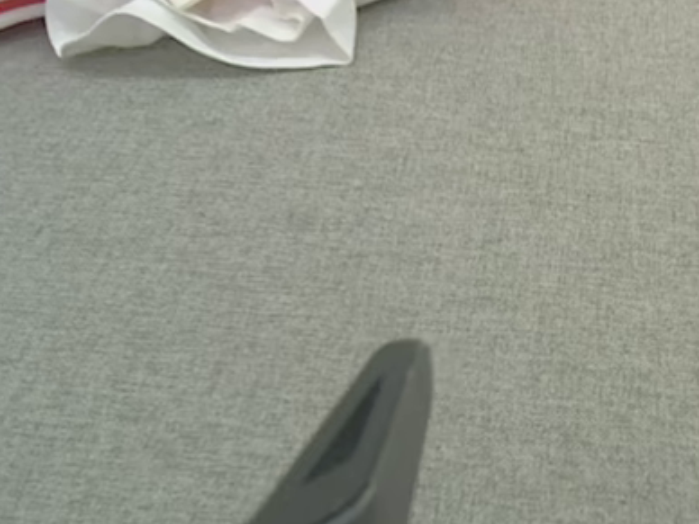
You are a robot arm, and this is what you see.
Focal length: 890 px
- What's the 3D distance the spot at (x=90, y=278) to the spot at (x=671, y=267) (m)?
- Roughly 0.143 m.
- Please report the distance between the lens and the spot at (x=653, y=519). In m, please.
- 0.167 m.
- How much is the distance from the spot at (x=653, y=519) to the spot at (x=164, y=65) (m)?
- Around 0.212 m, point to point.
- Measure how far the spot at (x=631, y=434) and the spot at (x=263, y=146) are from each other. In m, please.
- Around 0.136 m, point to point.
- camera to the spot at (x=90, y=278) distance pls
In m, please.
- I'd say 0.237 m.
- Is the spot at (x=631, y=434) more in the foreground than the spot at (x=263, y=146)?
- yes
